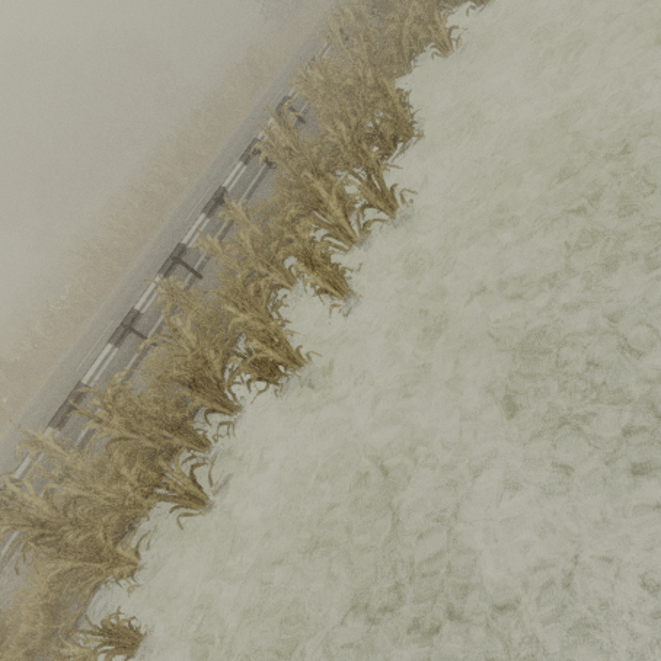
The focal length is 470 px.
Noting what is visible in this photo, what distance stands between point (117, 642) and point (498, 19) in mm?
13541

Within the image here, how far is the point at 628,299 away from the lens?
4.78 m

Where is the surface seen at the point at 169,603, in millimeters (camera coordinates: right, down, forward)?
(-2241, 3706, 6808)

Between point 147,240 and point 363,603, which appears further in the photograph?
point 147,240

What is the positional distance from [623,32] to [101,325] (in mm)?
15038

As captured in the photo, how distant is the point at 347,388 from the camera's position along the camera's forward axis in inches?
270

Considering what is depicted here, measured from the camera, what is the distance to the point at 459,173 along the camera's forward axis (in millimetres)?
8020

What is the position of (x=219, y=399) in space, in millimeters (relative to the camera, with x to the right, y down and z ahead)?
(-1714, 1010, 7191)

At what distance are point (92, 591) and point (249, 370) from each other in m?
3.98

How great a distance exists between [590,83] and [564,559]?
676 centimetres

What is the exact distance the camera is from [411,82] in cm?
1122

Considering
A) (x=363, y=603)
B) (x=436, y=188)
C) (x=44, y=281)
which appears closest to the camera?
(x=363, y=603)

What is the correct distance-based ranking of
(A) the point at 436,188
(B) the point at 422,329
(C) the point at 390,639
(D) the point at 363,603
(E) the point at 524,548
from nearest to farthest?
(E) the point at 524,548, (C) the point at 390,639, (D) the point at 363,603, (B) the point at 422,329, (A) the point at 436,188

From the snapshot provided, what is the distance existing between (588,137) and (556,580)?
18.2 feet

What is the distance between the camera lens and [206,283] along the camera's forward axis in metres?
11.2

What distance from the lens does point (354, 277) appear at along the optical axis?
8.39 meters

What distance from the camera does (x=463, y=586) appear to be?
4.39 metres

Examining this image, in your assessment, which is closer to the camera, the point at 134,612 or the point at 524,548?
the point at 524,548

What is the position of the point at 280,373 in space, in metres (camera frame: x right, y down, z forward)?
(-0.75, 0.58, 6.85)

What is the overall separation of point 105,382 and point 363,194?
8082 millimetres

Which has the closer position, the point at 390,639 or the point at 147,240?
the point at 390,639
